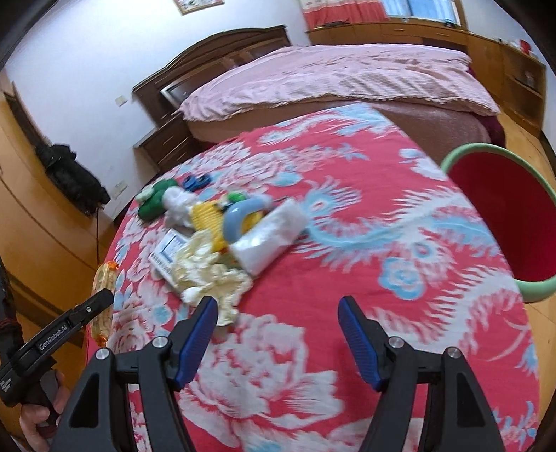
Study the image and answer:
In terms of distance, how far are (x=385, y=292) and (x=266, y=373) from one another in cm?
10.4

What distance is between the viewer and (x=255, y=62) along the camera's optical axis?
1683 millimetres

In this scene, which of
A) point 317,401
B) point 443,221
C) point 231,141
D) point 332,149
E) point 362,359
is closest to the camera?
point 362,359

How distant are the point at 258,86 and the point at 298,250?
3.836 feet

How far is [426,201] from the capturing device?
0.563ft

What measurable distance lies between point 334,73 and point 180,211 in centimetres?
84.3

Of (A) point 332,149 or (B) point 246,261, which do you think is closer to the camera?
(B) point 246,261

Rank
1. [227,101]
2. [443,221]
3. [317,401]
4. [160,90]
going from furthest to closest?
[160,90], [227,101], [443,221], [317,401]

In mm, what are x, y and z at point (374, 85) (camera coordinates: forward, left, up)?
(586, -331, 496)

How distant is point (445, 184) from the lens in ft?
0.569

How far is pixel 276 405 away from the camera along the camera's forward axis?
111 millimetres

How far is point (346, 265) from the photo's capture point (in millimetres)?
163

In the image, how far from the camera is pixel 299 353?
5.21 inches

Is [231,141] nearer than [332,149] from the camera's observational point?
No

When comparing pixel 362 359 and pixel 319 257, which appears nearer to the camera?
pixel 362 359

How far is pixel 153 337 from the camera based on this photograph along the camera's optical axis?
0.182m

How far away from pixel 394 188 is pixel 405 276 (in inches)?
3.84

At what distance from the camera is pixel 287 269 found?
0.181 metres

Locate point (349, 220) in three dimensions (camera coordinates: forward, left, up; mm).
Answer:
(191, -65, 5)

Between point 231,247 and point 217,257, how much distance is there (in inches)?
0.60

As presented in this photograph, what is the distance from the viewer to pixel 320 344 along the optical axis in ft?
0.430

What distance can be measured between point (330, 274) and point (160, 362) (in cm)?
13.5

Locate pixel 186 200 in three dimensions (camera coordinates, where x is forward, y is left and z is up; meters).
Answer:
(0.257, 0.115, 0.034)
